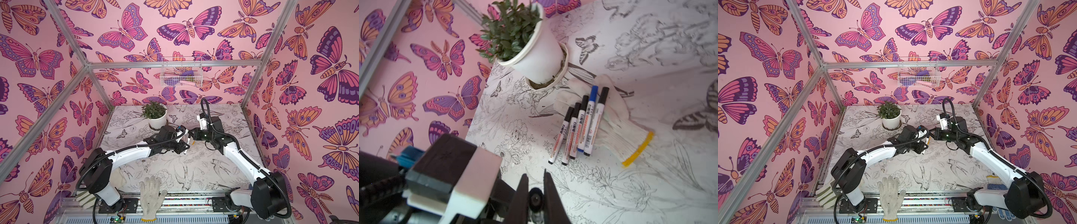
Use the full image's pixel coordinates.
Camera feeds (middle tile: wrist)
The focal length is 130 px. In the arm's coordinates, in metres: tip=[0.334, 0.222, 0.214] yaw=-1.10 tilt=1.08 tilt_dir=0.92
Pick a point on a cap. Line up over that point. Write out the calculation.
Cap: pixel (535, 198)
Where the gripper would land: (603, 178)
Error right in the picture ≈ 0.006 m, after correcting for the viewing angle (in raw pixels, the point is left of the landing spot)
Error up in the picture ≈ -0.009 m
Picture right, in the arm's axes = (cos(yaw), sin(yaw)) = (cos(-1.10), sin(-1.10)) = (0.454, -0.891)
Picture up, in the arm's axes = (-sin(yaw), cos(yaw)) = (0.891, 0.454)
Move = error right × picture right + error up × picture up = 0.006 × (0.454, -0.891) + (-0.009) × (0.891, 0.454) = (-0.005, -0.009) m
Goal = tip + move = (0.334, 0.222) + (-0.005, -0.009) = (0.329, 0.213) m
Length of the move = √((-0.005)² + (-0.009)²) = 0.010 m
Lined up to begin with (within 0.02 m)? 0.010 < 0.02, so yes
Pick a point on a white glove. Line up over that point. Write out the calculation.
White glove: pixel (627, 131)
Where the gripper would land: (603, 178)
Error right in the picture ≈ 0.057 m
Error up in the picture ≈ 0.072 m
Picture right, in the arm's axes = (cos(yaw), sin(yaw)) = (cos(-1.10), sin(-1.10)) = (0.454, -0.891)
Picture up, in the arm's axes = (-sin(yaw), cos(yaw)) = (0.891, 0.454)
Move = error right × picture right + error up × picture up = 0.057 × (0.454, -0.891) + 0.072 × (0.891, 0.454) = (0.090, -0.018) m
Goal = tip + move = (0.334, 0.222) + (0.090, -0.018) = (0.424, 0.204) m
Length of the move = √(0.090² + (-0.018)²) = 0.092 m
Lined up to begin with (within 0.02 m)? 0.092 ≥ 0.02, so no
